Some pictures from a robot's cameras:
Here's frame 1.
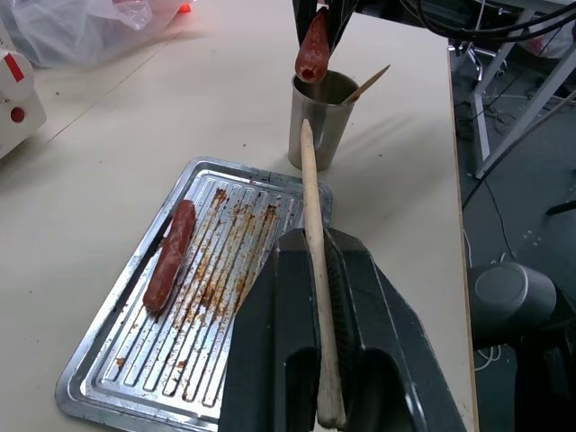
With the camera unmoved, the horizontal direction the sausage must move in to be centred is right.
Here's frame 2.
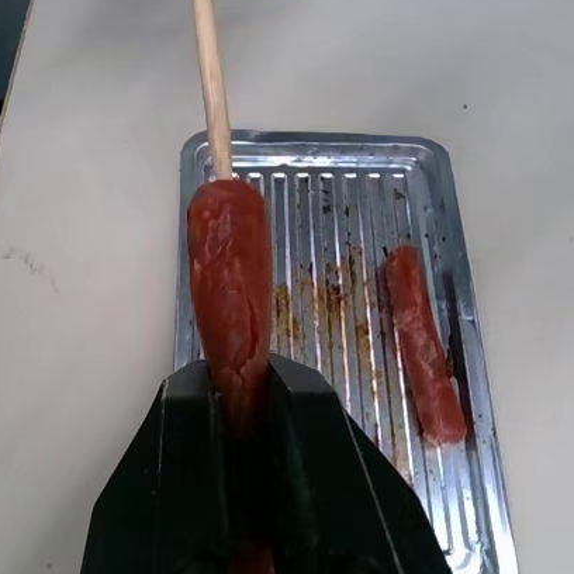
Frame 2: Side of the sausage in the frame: right.
